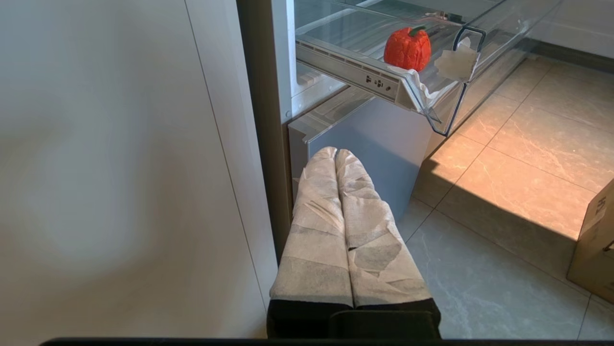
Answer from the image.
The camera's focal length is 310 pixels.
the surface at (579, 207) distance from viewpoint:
55.7in
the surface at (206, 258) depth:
23.4in
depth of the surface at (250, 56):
18.8in
